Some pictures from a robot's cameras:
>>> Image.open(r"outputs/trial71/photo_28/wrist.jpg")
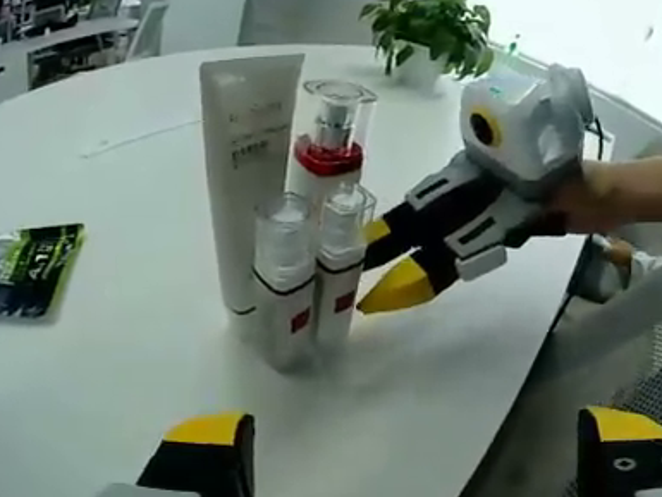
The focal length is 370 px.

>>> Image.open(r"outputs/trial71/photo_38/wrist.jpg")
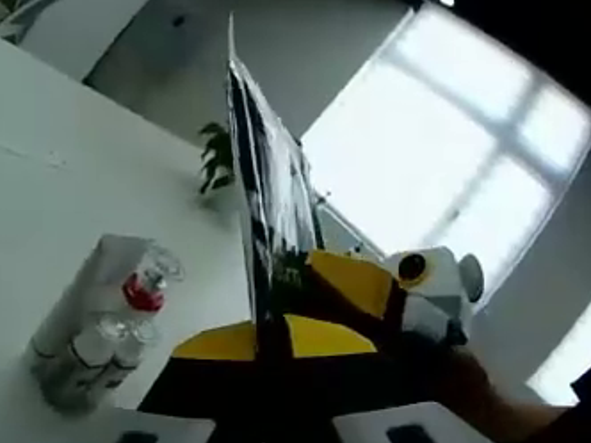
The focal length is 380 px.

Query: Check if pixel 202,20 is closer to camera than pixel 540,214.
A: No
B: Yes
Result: A
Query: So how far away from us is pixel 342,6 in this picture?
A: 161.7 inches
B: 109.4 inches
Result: B
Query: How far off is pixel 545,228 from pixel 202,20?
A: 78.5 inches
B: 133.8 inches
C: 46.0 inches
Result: B
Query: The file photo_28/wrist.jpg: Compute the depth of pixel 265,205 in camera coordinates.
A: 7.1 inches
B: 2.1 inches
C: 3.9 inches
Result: A
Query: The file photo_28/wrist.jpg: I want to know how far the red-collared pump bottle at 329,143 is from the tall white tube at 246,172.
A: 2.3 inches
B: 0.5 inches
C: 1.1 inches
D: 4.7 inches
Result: A
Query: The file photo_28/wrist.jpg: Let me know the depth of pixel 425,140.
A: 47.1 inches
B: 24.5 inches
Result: B
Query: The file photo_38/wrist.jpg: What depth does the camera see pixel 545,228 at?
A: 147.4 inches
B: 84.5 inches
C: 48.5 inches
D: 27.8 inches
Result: B
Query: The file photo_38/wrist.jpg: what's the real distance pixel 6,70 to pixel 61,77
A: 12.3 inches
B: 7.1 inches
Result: A
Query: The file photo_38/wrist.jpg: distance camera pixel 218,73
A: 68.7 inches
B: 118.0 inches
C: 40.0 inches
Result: B
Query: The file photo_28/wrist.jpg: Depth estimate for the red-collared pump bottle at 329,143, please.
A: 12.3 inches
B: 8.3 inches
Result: B
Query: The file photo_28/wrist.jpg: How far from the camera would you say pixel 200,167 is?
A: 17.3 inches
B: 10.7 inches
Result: A
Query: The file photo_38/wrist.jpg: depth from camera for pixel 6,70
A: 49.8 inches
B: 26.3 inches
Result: B
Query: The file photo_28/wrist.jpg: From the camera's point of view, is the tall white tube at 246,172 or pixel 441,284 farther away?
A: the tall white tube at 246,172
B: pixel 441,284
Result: B
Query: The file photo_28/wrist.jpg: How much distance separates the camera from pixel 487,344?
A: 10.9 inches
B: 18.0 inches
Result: A
